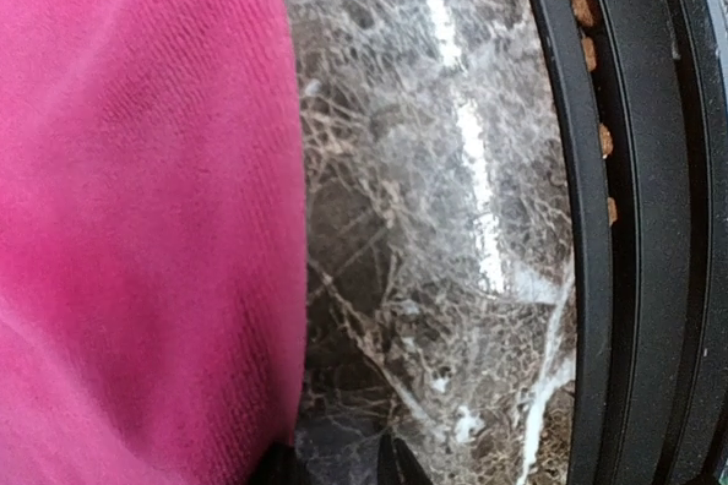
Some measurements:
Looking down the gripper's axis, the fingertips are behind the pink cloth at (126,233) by 0.6 in.
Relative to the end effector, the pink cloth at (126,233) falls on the left.
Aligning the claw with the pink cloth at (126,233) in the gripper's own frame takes 1.8 in to the left and 2.1 in up.
